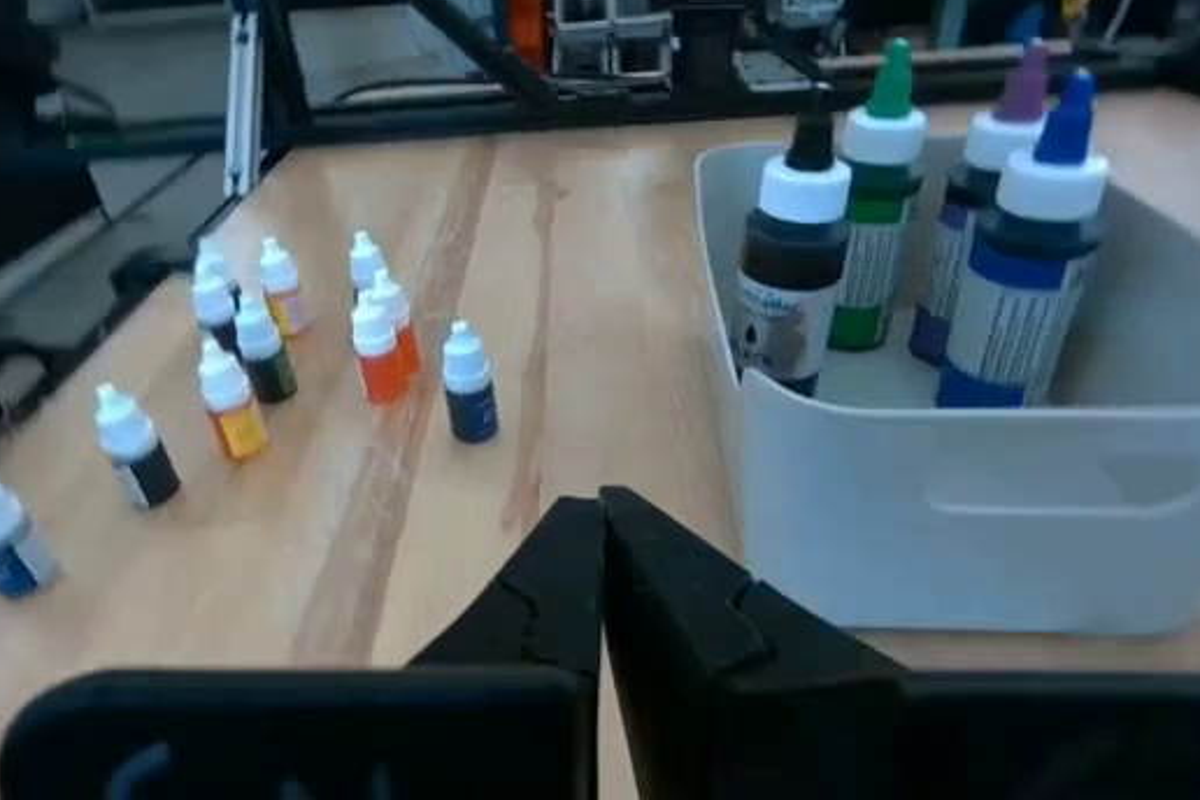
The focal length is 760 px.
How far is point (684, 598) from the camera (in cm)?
7.1
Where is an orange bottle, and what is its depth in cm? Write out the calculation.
Position in the image: (373, 336)
Opposite edges: (363, 294), (390, 400)
Size in pixels = sqrt((390 - 363)^2 + (400 - 294)^2) = 109 px
True size ≈ 4.6 cm
Distance = focal length * true size / size in pixels = 760 * 4.6 / 109 = 32.1 cm
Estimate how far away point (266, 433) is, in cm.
30.8
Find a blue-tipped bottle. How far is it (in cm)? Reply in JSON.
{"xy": [1036, 243], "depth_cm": 23.2}
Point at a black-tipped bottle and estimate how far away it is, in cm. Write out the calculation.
Position in the image: (791, 261)
Opposite edges: (745, 231), (845, 249)
Size in pixels = sqrt((845 - 745)^2 + (249 - 231)^2) = 102 px
True size ≈ 3.3 cm
Distance = focal length * true size / size in pixels = 760 * 3.3 / 102 = 24.6 cm
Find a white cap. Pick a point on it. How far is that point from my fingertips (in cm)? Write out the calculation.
Where the fingertips would meet: pixel (598, 514), depth ≈ 10.9 cm
White cap: pixel (466, 366), depth ≈ 28.1 cm
Forward = object depth - fingertip depth = 28.1 - 10.9 = 17.2 cm
Right of the fingertips ≈ -3.2 cm
Down from the fingertips ≈ -2.6 cm
Straight-line distance = sqrt(forward^2 + right^2 + down^2) = sqrt(17.2^2 + (-3.2)^2 + (-2.6)^2) = 17.7 cm
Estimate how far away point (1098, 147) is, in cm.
50.1
